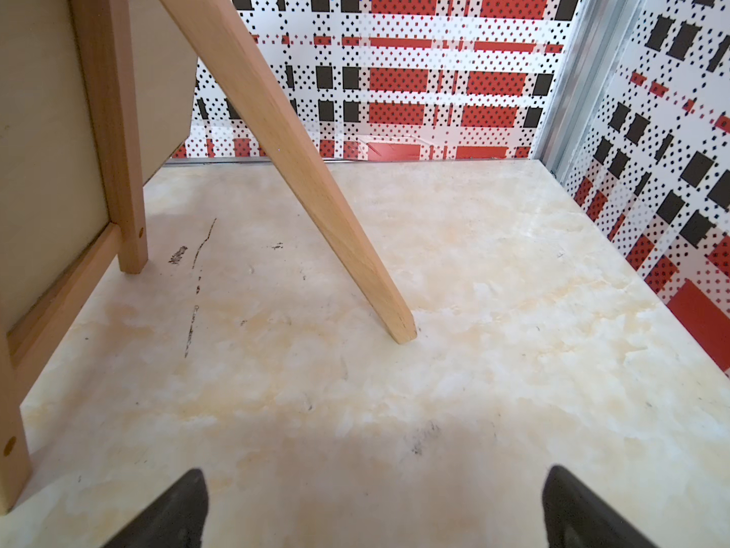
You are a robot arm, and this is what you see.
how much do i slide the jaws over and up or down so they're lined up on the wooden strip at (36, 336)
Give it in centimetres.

Left by 15.4cm, up by 0.4cm.

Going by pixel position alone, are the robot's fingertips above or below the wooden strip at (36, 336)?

Below.

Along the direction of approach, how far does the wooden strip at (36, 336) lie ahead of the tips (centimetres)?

Roughly 6.9cm.

